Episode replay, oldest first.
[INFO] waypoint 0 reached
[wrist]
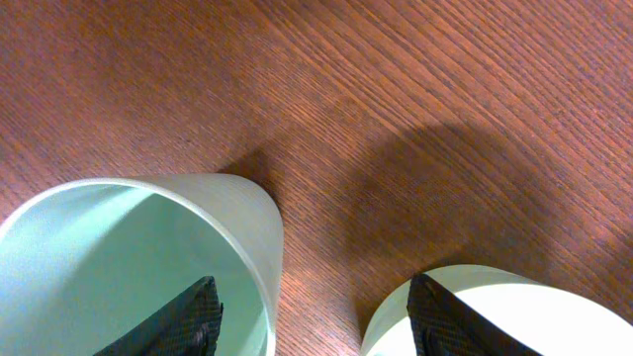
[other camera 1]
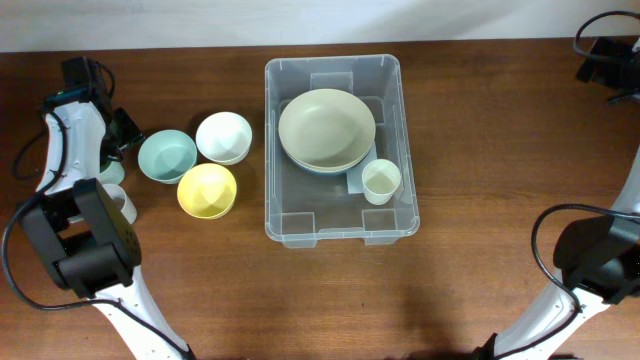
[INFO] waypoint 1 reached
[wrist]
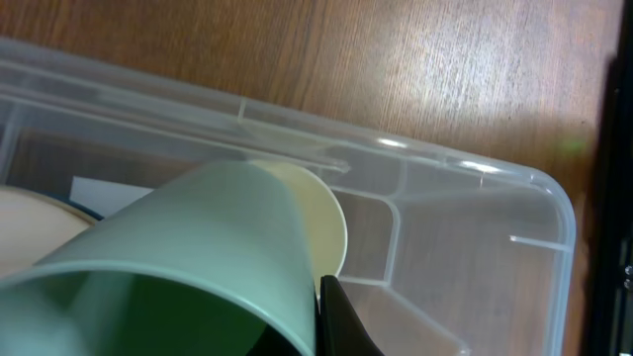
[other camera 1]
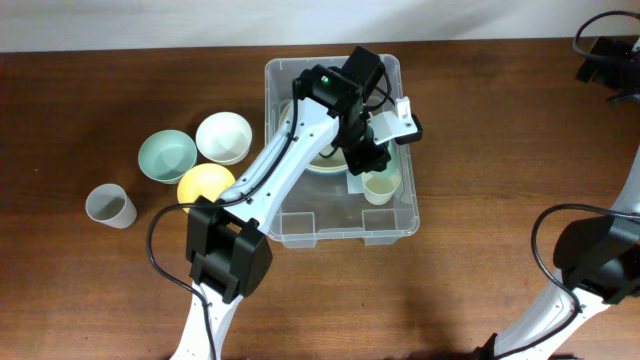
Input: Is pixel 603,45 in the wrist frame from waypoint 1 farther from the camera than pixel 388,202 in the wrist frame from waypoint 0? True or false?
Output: True.
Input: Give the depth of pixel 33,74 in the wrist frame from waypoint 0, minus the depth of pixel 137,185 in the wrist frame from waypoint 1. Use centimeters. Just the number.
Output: -6.2
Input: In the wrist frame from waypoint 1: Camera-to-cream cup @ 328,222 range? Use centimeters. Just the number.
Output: 16.0
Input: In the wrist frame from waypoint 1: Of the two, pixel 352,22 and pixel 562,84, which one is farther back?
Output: pixel 562,84
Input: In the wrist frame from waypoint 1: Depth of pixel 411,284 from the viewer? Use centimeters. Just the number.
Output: 27.3
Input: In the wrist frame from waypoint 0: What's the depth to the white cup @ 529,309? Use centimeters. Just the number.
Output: 11.6
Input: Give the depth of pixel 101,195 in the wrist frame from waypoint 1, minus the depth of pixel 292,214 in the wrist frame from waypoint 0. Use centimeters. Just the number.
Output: 5.4
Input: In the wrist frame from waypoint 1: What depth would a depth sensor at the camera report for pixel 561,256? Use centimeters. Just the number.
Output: 14.3
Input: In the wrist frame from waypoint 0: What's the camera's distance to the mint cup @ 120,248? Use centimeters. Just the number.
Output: 13.0
